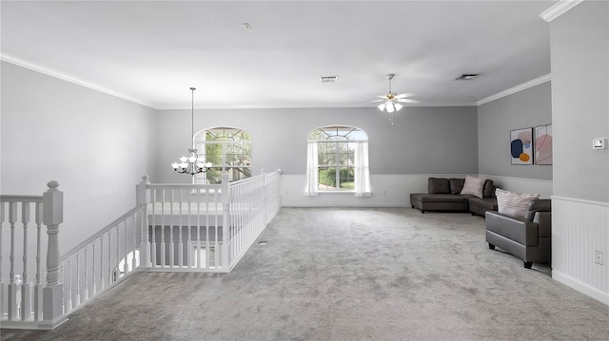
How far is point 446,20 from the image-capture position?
3.13 m

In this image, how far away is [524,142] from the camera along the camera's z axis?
5941mm

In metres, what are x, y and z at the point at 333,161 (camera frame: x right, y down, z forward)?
(0.83, -0.27, 7.97)

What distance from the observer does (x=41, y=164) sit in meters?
4.52

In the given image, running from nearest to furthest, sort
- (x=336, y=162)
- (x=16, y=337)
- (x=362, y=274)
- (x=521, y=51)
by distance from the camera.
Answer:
(x=16, y=337), (x=362, y=274), (x=521, y=51), (x=336, y=162)

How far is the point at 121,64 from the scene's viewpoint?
4.42m

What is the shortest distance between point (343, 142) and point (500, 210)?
450cm

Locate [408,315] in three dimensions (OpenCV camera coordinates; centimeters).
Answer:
(85, 119, 229)

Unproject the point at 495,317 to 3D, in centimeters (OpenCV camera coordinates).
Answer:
(153, 118, 225)

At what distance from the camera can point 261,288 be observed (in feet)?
9.24

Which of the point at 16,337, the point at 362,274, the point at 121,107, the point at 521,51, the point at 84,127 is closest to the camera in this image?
the point at 16,337

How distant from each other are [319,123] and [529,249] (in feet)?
18.0

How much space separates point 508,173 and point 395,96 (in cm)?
364

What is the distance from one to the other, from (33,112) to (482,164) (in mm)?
9518

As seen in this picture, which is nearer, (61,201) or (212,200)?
(61,201)

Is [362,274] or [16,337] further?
[362,274]

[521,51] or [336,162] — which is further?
[336,162]

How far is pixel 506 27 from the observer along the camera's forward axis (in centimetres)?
330

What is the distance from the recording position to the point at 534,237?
10.6 feet

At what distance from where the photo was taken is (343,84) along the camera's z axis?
220 inches

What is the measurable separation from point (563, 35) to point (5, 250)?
7560mm

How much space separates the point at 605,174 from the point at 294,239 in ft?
12.0

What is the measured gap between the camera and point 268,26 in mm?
3217
